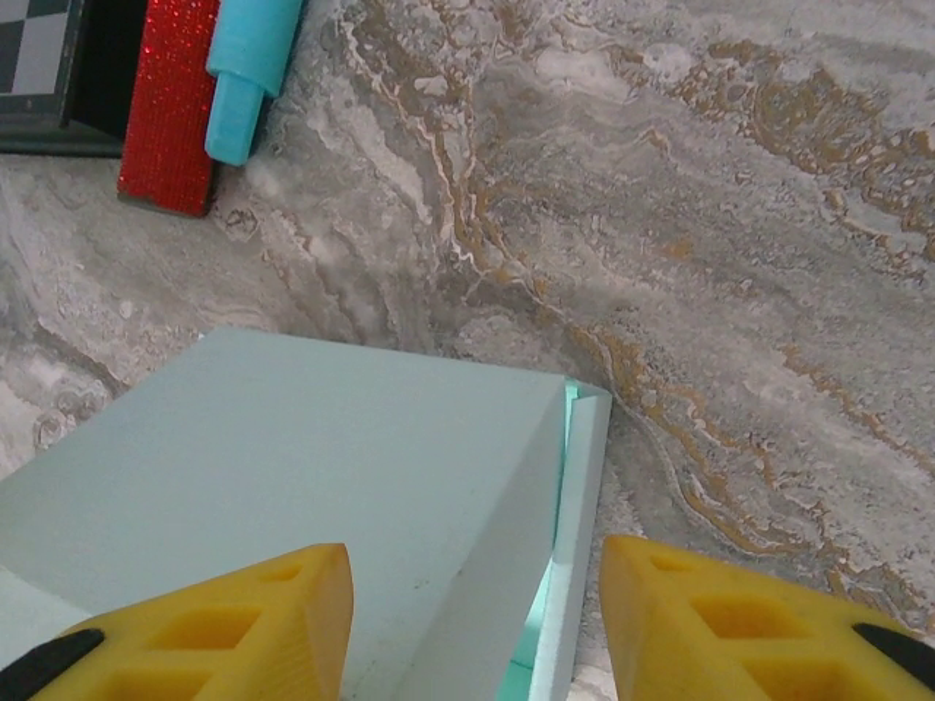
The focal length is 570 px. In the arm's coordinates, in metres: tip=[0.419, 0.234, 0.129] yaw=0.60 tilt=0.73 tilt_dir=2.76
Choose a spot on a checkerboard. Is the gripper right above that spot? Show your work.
Checkerboard: pixel (34, 25)
Going straight down, the gripper lands at: (618, 496)
Error right in the picture ≈ -0.275 m
Error up in the picture ≈ 0.237 m
Picture right, in the arm's axes = (cos(yaw), sin(yaw)) = (cos(0.60), sin(0.60)) = (0.825, 0.565)
Picture up, in the arm's axes = (-sin(yaw), cos(yaw)) = (-0.565, 0.825)
Move = error right * picture right + error up * picture up = -0.275 * (0.825, 0.565) + 0.237 * (-0.565, 0.825) = (-0.361, 0.040) m
New position = tip + move = (0.419, 0.234) + (-0.361, 0.040) = (0.058, 0.274) m
Distance to move = sqrt((-0.361)^2 + 0.040^2) = 0.363 m
Lined up (within 0.02 m)? 0.363 >= 0.02, so no
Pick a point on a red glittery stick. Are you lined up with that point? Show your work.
Red glittery stick: pixel (167, 168)
Going straight down, the gripper lands at: (618, 496)
Error right in the picture ≈ -0.187 m
Error up in the picture ≈ 0.144 m
Picture right, in the arm's axes = (cos(yaw), sin(yaw)) = (cos(0.60), sin(0.60)) = (0.825, 0.565)
Picture up, in the arm's axes = (-sin(yaw), cos(yaw)) = (-0.565, 0.825)
Move = error right * picture right + error up * picture up = -0.187 * (0.825, 0.565) + 0.144 * (-0.565, 0.825) = (-0.236, 0.013) m
New position = tip + move = (0.419, 0.234) + (-0.236, 0.013) = (0.183, 0.247) m
Distance to move = sqrt((-0.236)^2 + 0.013^2) = 0.236 m
Lined up (within 0.02 m)? 0.236 >= 0.02, so no
